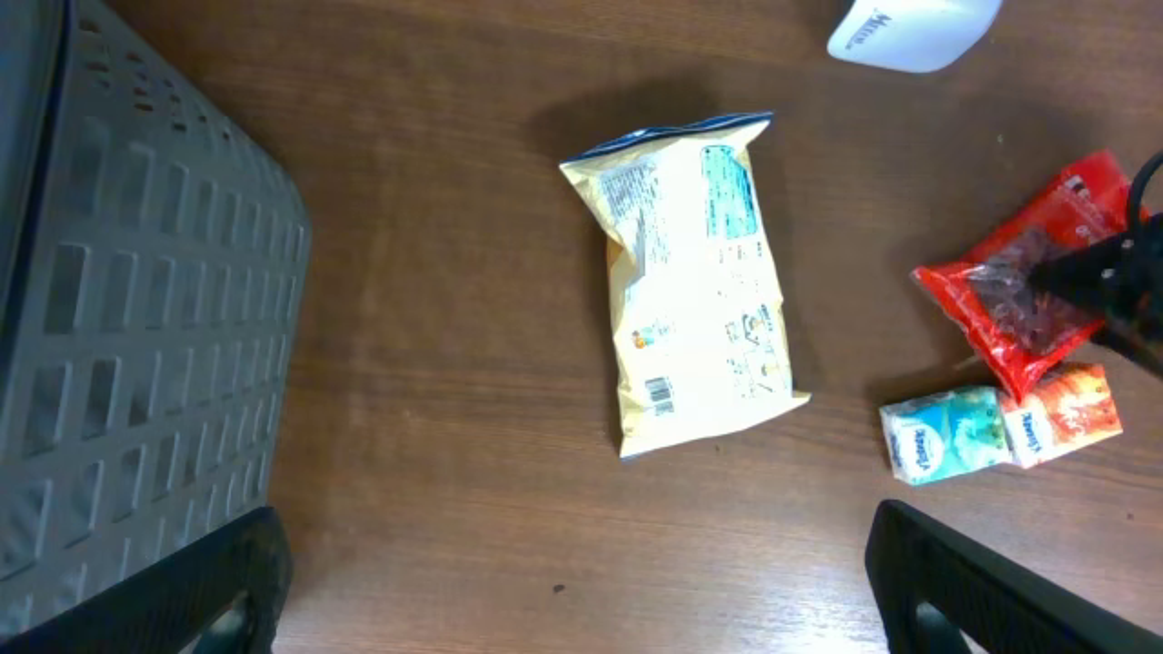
To protect a centred gripper from the teal pack, on which side should a bumper pad go, left or right?

Right.

Poking the teal pack so it moves toward the image's vertical centre line: left or right side?

Right.

